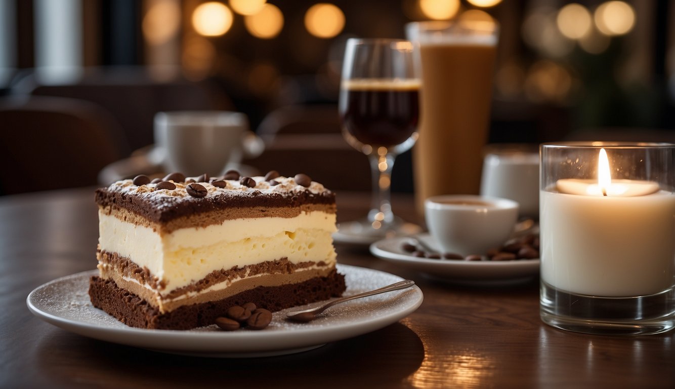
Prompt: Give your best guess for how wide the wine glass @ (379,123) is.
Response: roughly 54 mm

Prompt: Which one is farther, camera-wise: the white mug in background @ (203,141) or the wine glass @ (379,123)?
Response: the white mug in background

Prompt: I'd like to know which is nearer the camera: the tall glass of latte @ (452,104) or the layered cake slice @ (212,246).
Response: the layered cake slice

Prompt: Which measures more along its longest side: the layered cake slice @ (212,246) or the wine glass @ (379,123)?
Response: the wine glass

